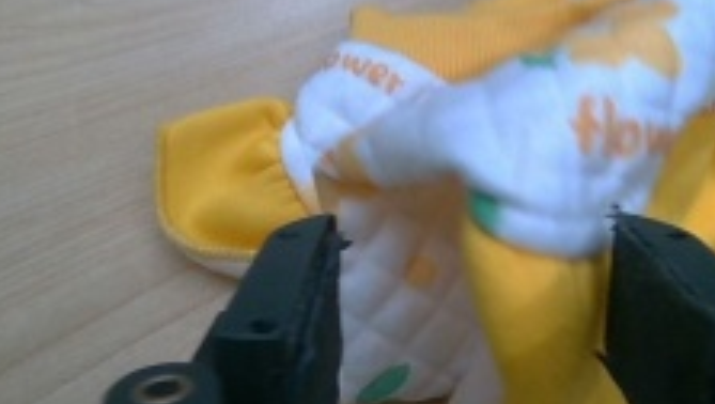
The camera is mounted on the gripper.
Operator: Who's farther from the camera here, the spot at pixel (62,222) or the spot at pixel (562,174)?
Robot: The spot at pixel (62,222).
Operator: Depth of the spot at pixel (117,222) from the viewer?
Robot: Approx. 182 millimeters.
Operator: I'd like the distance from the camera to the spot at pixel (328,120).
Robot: Approx. 177 millimeters.
